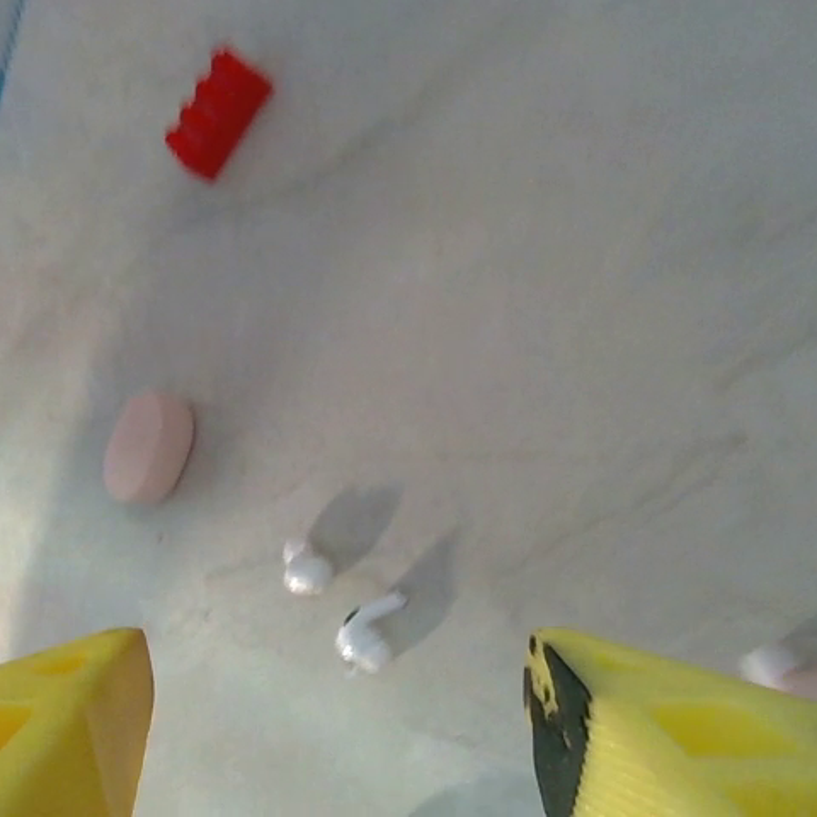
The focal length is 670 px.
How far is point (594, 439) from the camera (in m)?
0.219
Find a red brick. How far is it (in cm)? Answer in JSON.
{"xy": [218, 114], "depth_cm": 35.3}
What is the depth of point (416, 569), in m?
0.253
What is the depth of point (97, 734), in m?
0.074
